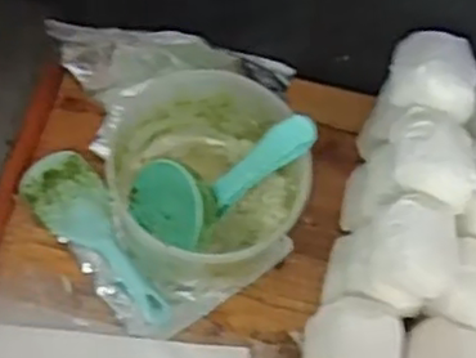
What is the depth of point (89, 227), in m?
0.77
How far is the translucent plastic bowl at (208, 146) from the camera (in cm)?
74.1
